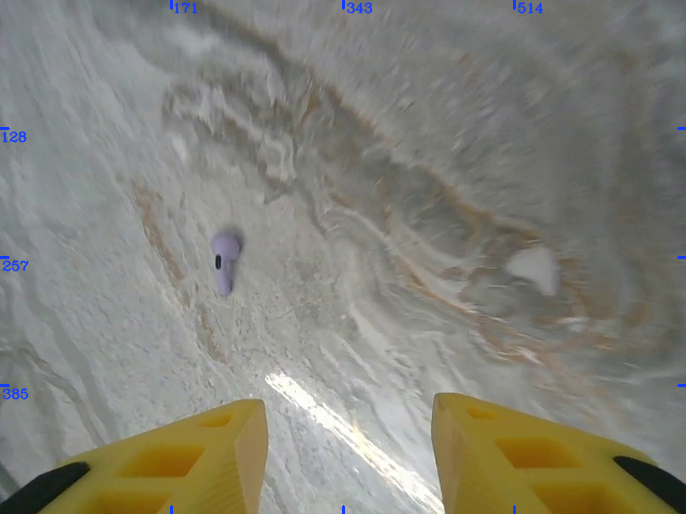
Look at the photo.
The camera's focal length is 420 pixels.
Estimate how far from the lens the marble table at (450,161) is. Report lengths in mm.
191
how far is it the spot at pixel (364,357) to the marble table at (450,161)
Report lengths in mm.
100
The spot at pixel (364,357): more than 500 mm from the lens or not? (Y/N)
N.
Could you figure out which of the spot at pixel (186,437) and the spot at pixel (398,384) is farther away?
spot at pixel (398,384)
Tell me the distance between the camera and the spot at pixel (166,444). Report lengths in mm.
71
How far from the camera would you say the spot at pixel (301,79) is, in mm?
219
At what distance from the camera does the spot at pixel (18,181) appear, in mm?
292
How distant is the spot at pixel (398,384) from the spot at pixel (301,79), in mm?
161
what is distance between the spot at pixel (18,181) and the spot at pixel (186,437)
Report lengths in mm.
311
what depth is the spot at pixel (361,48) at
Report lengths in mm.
208
